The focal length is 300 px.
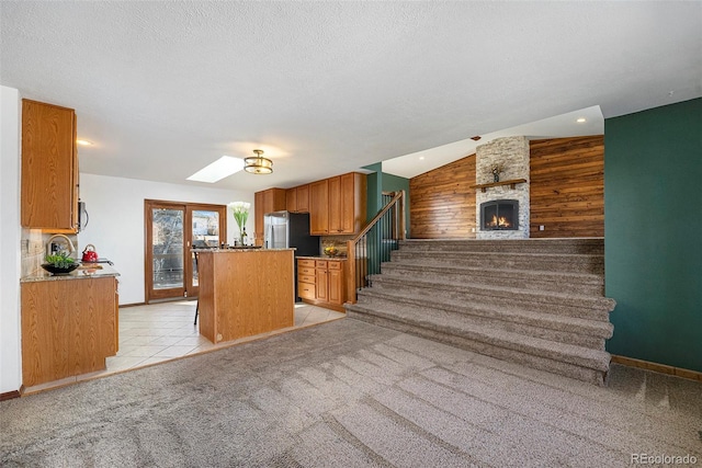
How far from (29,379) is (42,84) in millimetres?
2355

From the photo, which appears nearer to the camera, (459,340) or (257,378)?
(257,378)

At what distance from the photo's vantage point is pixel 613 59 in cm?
202

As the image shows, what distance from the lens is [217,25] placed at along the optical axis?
167 centimetres

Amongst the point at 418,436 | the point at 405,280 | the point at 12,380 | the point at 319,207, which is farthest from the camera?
the point at 319,207

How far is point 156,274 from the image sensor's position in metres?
6.01

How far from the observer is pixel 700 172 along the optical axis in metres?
2.62

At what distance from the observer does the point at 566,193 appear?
729cm

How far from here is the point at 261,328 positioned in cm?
389

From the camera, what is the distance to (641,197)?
290 cm

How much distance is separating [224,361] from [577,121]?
7.51m

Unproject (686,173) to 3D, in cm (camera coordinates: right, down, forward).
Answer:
(301, -54, 269)

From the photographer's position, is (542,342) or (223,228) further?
(223,228)

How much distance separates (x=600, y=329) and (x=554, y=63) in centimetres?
235

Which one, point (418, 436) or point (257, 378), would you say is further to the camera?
point (257, 378)

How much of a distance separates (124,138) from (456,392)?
4.36m

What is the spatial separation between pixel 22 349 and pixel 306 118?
10.2 feet

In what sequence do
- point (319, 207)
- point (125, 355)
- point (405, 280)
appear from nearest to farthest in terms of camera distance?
point (125, 355) → point (405, 280) → point (319, 207)

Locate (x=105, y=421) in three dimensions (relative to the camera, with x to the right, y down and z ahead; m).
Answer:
(-1.63, 1.25, 1.99)

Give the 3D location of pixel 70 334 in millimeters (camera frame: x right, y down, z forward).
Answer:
(-2458, 885, 2619)

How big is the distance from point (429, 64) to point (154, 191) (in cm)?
590

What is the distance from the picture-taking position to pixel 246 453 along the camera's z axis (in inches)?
66.1

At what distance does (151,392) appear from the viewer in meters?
2.36
